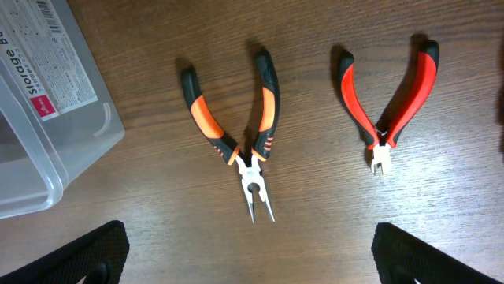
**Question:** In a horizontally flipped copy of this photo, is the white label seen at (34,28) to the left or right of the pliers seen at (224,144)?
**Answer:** right

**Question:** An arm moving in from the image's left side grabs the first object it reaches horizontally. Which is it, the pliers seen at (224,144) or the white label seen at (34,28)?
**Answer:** the white label

